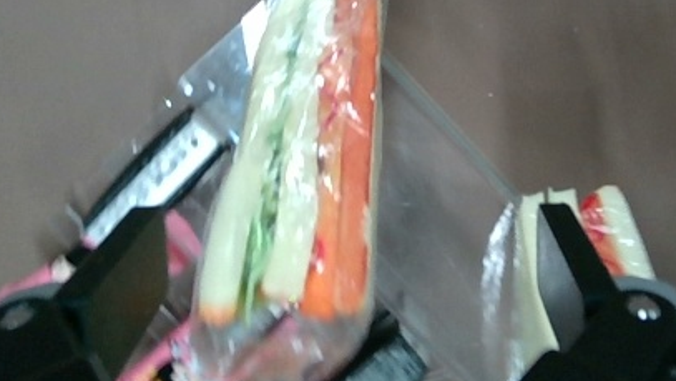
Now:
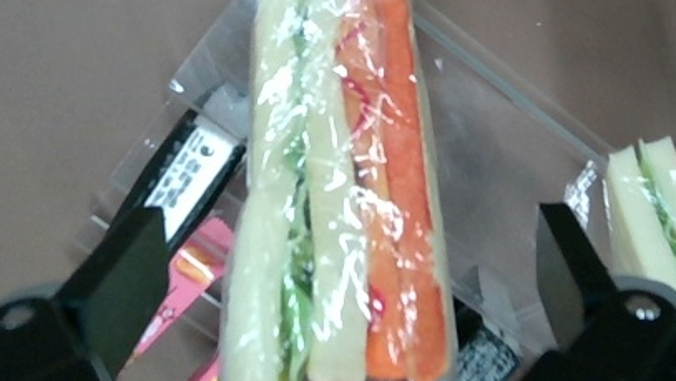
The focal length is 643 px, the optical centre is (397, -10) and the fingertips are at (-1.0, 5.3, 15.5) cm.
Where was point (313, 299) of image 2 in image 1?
[273, 235]
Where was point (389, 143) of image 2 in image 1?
[347, 138]
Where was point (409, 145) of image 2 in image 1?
[362, 142]
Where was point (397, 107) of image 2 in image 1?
[357, 113]
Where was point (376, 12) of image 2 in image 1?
[353, 43]
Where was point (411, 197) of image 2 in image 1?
[356, 179]
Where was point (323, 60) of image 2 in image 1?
[308, 70]
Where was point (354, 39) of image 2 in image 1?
[333, 59]
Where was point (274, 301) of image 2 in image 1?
[245, 231]
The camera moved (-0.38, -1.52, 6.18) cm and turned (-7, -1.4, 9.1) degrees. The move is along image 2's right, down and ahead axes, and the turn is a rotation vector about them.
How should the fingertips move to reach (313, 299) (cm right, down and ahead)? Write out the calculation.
Same point in image 1: (273, 235)
Lens distortion: small
Without the rotation = (273, 235) rotated by (7, 1.4, -9.1) degrees = (326, 163)
Shift in y = 163 - 299 = -136 px
Pixels from centre = 163 - (-10) = 173 px
Depth = (focal length * move down - pixels from centre * move ahead) / shift = (643 * (-1.52) - 173 * 6.18) / (-136) = (-977.36 - 1069.14) / (-136) = -2046.5 / (-136) = 15.0 cm
Right of the camera = (x - centre x) * depth / focal length = (313 - 397) * 15.0 / 643 = -2.0 cm
Down from the camera = (y - centre y) * depth / focal length = (299 - (-10)) * 15.0 / 643 = 7.2 cm
Offset = (right, down, depth) - fingertips = (-2.0, 7.2, 15.0) - (-1.0, 5.3, 15.5) = (-1.0, 1.9, -0.5) cm
Would the fingertips close on that exact spot? no
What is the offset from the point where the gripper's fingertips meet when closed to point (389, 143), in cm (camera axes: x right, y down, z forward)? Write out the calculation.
Same point in image 1: (347, 138)
Lens distortion: small
Without the rotation = (347, 138) rotated by (7, 1.4, -9.1) degrees = (381, 62)
Shift in y = 62 - 143 = -81 px
Pixels from centre = 62 - (-10) = 72 px
Depth = (focal length * move down - pixels from centre * move ahead) / shift = (643 * (-1.52) - 72 * 6.18) / (-81) = (-977.36 - 444.96) / (-81) = -1422.32 / (-81) = 17.6 cm
Right of the camera = (x - centre x) * depth / focal length = (389 - 397) * 17.6 / 643 = -0.2 cm
Down from the camera = (y - centre y) * depth / focal length = (143 - (-10)) * 17.6 / 643 = 4.2 cm
Offset = (right, down, depth) - fingertips = (-0.2, 4.2, 17.6) - (-1.0, 5.3, 15.5) = (0.8, -1.1, 2.1) cm
Would the fingertips close on that exact spot? no
